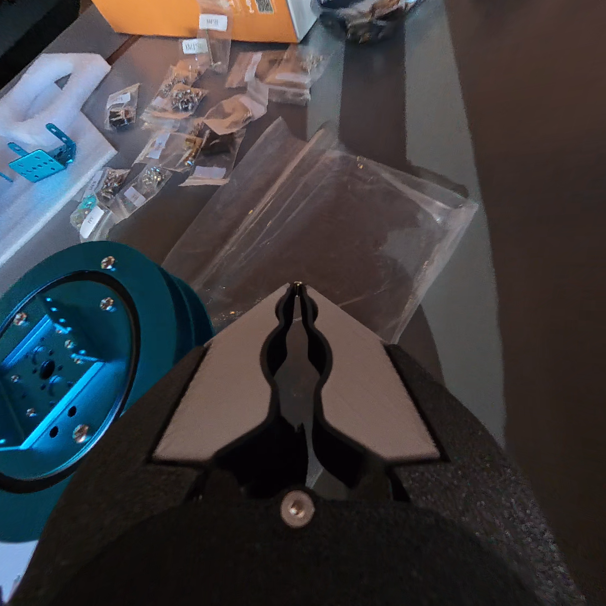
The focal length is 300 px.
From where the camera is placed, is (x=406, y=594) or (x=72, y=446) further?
(x=72, y=446)

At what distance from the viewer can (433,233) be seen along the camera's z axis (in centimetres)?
17.5

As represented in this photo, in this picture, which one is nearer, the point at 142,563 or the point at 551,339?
the point at 142,563

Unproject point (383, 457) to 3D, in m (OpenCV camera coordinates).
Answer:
(0.017, 0.033, 0.062)

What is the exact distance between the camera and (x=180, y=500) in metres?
0.054

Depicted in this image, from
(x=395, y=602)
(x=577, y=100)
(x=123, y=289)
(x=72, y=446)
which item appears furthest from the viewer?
(x=577, y=100)

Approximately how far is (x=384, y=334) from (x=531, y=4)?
253mm

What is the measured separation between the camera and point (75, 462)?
104 mm

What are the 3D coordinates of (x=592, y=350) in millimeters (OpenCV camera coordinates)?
(130, 22, 134)

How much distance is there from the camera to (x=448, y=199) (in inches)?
7.06

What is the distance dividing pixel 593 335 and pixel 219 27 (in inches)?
14.48

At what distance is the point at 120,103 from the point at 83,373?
0.323 meters

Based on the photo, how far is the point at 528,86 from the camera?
7.55 inches

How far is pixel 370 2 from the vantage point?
0.232 m

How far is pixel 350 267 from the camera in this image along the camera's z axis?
182 mm

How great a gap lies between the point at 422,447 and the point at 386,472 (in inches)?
0.42

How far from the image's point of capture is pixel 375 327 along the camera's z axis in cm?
16.5

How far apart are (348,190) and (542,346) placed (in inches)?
5.53

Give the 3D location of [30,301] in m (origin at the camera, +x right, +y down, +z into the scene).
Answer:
(-0.129, 0.000, 0.141)

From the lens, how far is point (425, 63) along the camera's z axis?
22.3cm

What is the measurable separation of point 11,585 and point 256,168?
0.313 meters

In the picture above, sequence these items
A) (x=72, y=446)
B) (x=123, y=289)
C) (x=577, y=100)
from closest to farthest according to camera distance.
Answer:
(x=72, y=446), (x=123, y=289), (x=577, y=100)

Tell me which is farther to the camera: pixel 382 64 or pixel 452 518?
pixel 382 64
